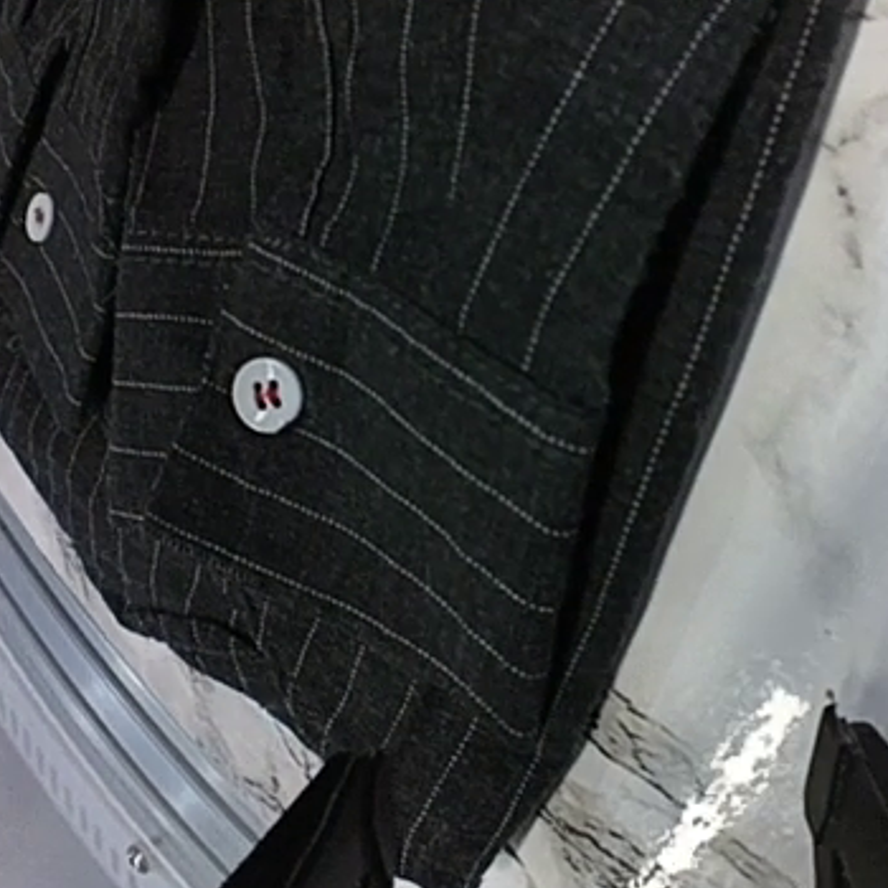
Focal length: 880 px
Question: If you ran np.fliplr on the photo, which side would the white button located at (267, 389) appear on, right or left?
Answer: Right

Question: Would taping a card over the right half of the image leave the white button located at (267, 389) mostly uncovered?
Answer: Yes

